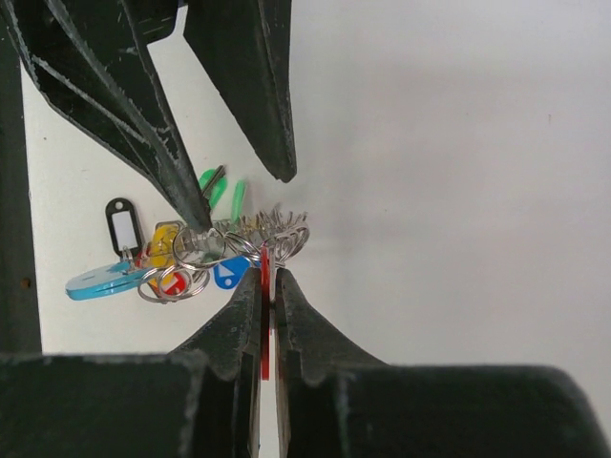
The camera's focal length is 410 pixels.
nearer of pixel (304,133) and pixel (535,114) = Pixel (304,133).
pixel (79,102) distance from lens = 14.4 centimetres.
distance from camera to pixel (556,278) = 48.0 centimetres.
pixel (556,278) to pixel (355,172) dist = 27.3 centimetres.
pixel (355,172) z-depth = 39.0 centimetres.
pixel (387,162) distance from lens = 40.2 centimetres.
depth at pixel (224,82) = 16.2 centimetres.
